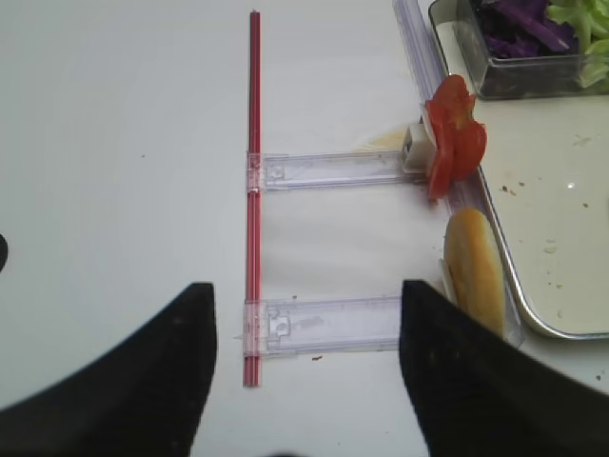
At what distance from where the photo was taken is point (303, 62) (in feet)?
1.574

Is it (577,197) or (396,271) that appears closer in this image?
(396,271)

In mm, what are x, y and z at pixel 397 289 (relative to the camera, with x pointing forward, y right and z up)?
(344, 68, -62)

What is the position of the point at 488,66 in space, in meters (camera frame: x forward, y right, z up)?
(0.413, 0.161, 0.123)

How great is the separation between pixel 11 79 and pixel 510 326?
51.0cm

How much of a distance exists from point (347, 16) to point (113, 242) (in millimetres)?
343

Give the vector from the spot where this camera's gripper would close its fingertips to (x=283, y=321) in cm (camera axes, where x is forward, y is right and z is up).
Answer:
(21.3, -1.7, -5.5)

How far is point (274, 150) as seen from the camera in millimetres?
417

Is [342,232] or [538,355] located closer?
[538,355]

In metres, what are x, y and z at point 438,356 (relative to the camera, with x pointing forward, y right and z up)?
(0.092, 0.026, -0.030)

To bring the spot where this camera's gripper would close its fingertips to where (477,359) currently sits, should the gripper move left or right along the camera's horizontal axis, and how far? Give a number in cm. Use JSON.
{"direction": "right", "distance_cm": 2.8}

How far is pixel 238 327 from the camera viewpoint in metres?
0.332

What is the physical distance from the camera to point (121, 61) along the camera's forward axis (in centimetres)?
48.6

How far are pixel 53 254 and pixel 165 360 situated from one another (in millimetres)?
334

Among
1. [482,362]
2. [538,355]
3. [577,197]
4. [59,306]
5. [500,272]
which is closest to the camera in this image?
[482,362]

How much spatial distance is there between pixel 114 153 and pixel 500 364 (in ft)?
1.329

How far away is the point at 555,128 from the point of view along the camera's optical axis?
0.423m

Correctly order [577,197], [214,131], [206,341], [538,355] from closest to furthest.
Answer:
[206,341] → [538,355] → [577,197] → [214,131]

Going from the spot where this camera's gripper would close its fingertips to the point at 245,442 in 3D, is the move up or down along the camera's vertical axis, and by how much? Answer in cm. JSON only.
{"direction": "down", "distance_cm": 12.0}

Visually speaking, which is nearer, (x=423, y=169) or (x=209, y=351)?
(x=209, y=351)

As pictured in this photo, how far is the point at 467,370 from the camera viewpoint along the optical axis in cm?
7.7

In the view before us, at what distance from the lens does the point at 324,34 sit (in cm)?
50.2

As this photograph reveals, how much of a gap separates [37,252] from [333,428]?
260 mm

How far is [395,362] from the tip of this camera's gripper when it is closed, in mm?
219

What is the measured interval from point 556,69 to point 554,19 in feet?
0.208

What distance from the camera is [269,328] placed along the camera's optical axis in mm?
331

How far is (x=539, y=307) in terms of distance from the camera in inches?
13.12
